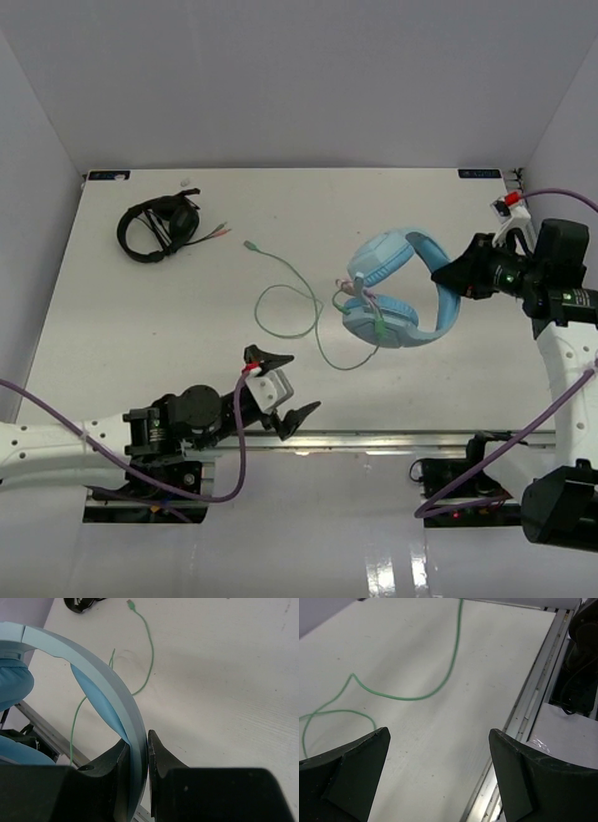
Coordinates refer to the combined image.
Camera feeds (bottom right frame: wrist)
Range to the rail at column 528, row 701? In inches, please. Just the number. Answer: 14.2
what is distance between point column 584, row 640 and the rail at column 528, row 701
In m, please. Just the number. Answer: 0.131
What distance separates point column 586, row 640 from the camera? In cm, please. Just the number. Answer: 29.0
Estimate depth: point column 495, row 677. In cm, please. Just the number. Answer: 40.1
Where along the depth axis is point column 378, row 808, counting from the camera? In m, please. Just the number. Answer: 0.286
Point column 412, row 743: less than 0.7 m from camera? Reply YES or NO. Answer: YES
